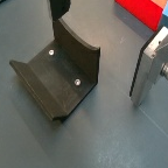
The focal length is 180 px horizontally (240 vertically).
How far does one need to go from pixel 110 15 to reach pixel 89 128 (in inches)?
8.70

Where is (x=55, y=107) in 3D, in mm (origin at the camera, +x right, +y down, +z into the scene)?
(-47, 30, 302)

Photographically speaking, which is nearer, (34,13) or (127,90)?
(127,90)

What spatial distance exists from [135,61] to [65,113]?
0.166 metres

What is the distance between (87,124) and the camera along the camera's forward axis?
31.1cm

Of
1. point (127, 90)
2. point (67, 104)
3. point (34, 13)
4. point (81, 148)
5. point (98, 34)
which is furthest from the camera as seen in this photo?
point (34, 13)

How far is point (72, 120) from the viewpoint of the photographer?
314mm

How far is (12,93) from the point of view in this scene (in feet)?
1.104

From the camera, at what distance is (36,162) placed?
0.284m

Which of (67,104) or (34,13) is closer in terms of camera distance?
(67,104)

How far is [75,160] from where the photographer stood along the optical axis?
28.5 cm

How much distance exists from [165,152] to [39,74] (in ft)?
0.796

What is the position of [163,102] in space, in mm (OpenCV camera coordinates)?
(146, 25, 329)

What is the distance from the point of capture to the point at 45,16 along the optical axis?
16.72 inches

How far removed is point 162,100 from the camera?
1.083ft

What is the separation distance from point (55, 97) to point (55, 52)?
0.258 ft

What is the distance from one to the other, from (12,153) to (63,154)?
8.2 centimetres

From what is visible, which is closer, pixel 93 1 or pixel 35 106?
pixel 35 106

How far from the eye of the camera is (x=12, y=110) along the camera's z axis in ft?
1.056

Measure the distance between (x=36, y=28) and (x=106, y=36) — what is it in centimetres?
15.7

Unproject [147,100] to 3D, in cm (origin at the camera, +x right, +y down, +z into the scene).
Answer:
(11.6, 2.3, 32.9)

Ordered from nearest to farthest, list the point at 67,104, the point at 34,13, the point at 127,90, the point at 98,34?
the point at 67,104
the point at 127,90
the point at 98,34
the point at 34,13

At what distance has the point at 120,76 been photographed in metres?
0.354
